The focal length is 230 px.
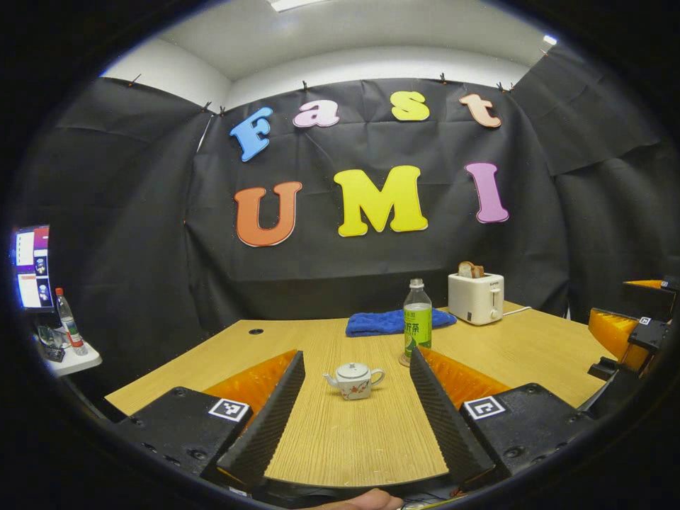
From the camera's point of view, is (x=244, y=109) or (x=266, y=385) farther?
(x=244, y=109)

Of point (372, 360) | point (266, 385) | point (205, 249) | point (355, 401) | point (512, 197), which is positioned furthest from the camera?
point (205, 249)

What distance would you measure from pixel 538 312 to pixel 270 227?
3.353 ft

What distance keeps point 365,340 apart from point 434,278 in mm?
355

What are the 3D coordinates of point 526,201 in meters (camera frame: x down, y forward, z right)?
(-0.250, 0.651, 0.736)

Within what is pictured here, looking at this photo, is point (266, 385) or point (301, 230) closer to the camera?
point (266, 385)

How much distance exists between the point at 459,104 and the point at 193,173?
4.321 feet

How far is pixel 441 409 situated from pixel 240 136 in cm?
124.9

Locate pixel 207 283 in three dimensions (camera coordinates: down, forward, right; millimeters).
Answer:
(138, 867, -582)

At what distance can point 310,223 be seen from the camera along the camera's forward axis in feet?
2.700

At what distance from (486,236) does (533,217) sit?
26.0cm

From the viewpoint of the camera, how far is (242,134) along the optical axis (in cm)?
90.7

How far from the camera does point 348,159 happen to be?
816mm

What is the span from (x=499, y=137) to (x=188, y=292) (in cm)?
154.2

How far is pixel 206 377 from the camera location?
36.5 cm

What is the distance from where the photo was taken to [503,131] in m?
0.654

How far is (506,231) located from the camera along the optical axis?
0.684 meters

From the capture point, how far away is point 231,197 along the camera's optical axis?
0.884 metres

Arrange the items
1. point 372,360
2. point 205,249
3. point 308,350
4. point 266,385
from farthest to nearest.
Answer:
point 205,249 → point 308,350 → point 372,360 → point 266,385

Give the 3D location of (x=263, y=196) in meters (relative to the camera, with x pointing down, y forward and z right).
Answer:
(-0.272, 0.868, -0.318)

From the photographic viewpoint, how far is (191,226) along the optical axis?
844 millimetres

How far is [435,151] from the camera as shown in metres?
0.757

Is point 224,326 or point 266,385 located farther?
point 224,326
